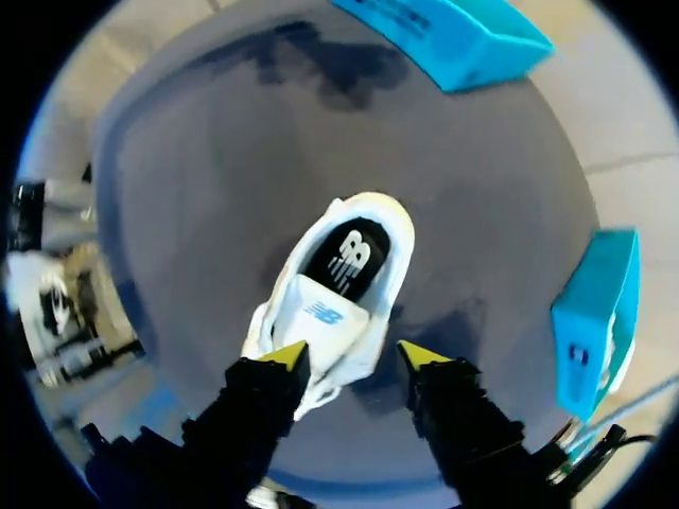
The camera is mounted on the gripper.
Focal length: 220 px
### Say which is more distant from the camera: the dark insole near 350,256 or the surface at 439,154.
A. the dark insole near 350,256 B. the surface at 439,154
B.

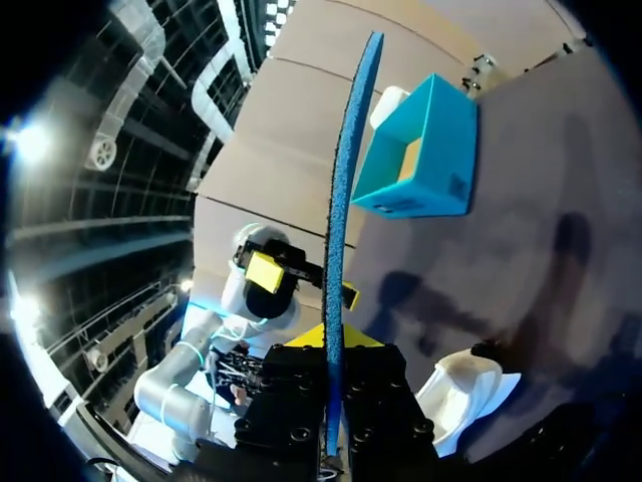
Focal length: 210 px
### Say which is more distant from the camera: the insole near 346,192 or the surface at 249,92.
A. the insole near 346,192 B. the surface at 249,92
B.

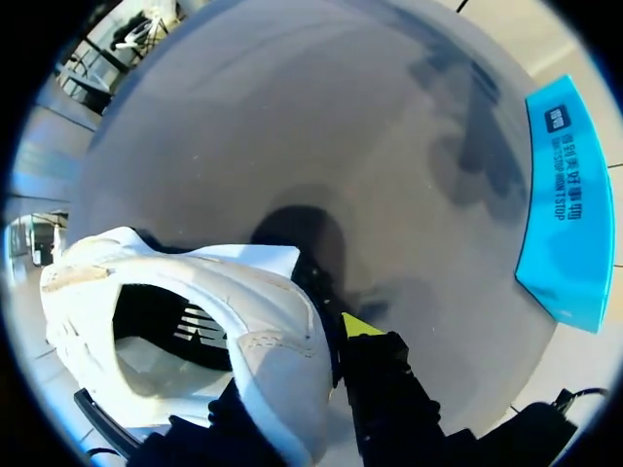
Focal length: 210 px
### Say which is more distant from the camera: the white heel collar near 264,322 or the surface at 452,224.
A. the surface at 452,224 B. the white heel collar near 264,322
A.

